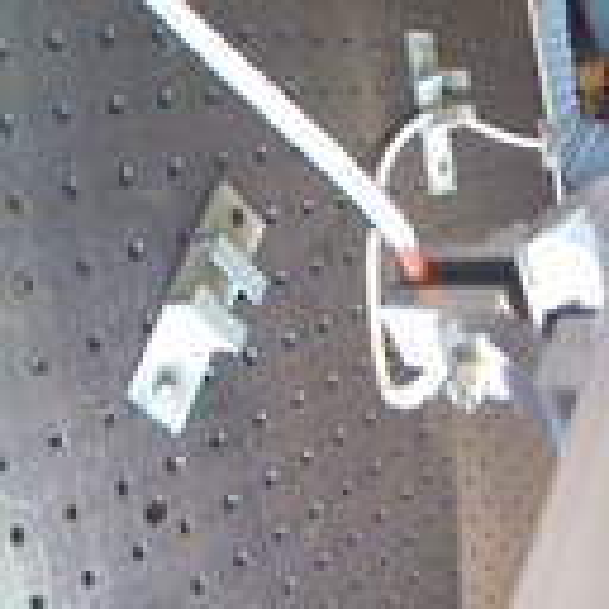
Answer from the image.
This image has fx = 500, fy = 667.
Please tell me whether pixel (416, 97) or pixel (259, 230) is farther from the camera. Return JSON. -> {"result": "pixel (416, 97)"}
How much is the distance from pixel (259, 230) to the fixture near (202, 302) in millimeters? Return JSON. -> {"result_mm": 55}
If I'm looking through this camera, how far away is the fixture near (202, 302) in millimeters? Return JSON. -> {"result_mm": 196}
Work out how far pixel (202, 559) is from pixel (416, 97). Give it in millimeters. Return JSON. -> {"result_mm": 254}
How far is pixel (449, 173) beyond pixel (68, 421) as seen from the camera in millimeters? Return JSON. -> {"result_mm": 153}
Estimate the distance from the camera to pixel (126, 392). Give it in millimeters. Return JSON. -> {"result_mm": 203}
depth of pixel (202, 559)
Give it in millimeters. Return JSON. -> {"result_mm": 223}
